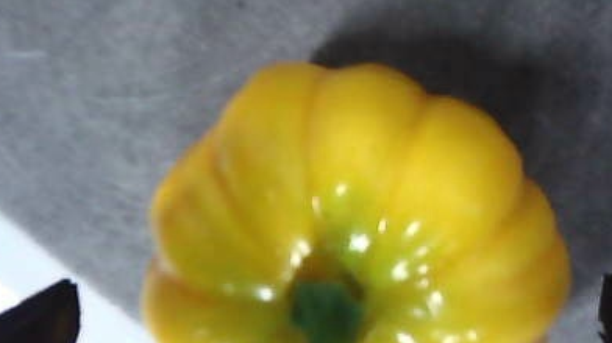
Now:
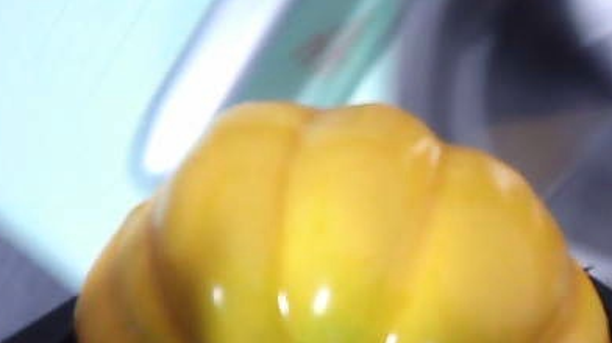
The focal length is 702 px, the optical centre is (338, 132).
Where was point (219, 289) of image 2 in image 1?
moved
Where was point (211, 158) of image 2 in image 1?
moved
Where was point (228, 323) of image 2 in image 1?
moved
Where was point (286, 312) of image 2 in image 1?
moved
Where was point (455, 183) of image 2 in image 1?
moved
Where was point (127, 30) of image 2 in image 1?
out of view
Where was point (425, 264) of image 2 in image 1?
moved
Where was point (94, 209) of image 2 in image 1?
out of view
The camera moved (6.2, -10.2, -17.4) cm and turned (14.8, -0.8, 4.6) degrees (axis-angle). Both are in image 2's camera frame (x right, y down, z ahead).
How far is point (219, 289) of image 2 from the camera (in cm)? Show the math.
Match in image 1: it moved, so can't triangulate
Estimated depth ~ 7.8 cm
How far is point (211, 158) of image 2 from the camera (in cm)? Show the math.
Match in image 1: it moved, so can't triangulate
Estimated depth ~ 9.0 cm
